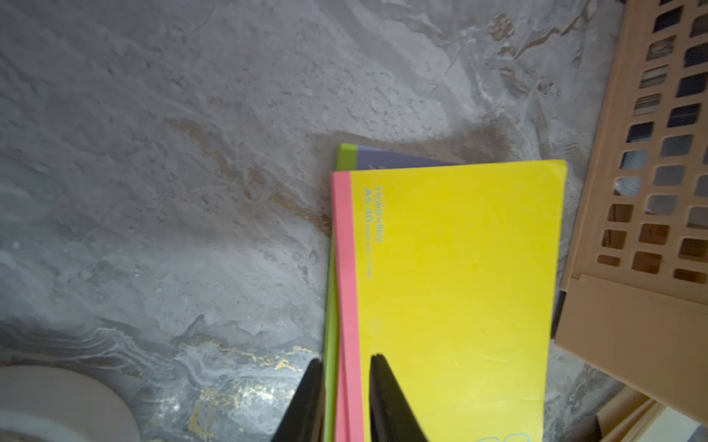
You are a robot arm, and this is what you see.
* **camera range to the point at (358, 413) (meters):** 0.14
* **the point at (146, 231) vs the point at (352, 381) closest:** point at (146, 231)
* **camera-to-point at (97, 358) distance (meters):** 0.11
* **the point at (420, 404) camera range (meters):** 0.16
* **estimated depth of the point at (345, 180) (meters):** 0.13
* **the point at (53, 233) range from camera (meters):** 0.10
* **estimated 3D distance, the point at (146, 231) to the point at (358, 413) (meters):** 0.14
